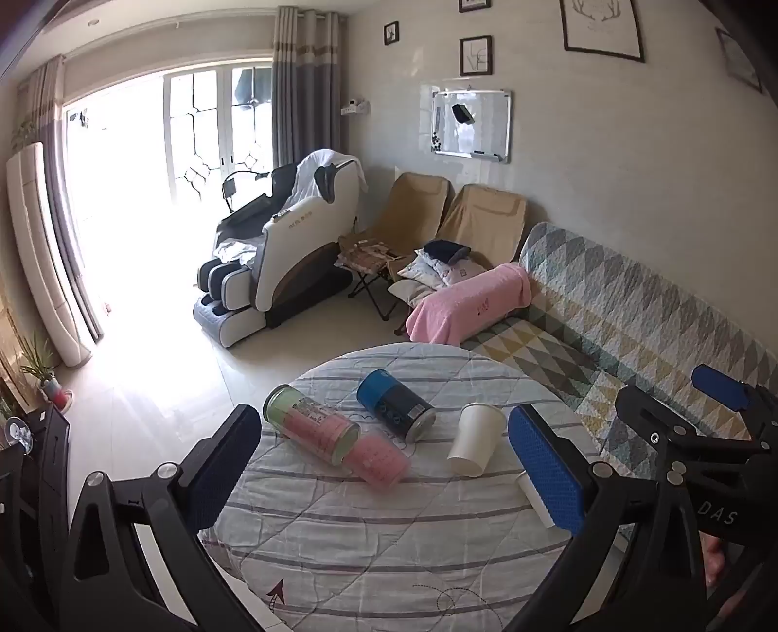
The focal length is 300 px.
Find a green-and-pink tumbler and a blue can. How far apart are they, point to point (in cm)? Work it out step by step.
Green-and-pink tumbler: at (311, 420), depth ≈ 37.3 cm
Blue can: at (395, 403), depth ≈ 41.2 cm
Gap across the image ≈ 11.3 cm
Depth gap = 41.2 − 37.3 = 3.9 cm
Distance = √(gap across the image² + depth gap²) = √(11.3² + 3.9²) = 12.0 cm
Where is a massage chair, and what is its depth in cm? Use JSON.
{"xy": [287, 253], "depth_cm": 167.8}
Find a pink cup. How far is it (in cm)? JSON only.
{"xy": [377, 459], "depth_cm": 33.7}
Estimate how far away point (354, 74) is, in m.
2.05
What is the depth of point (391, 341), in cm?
180.6
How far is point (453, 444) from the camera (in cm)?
37.4
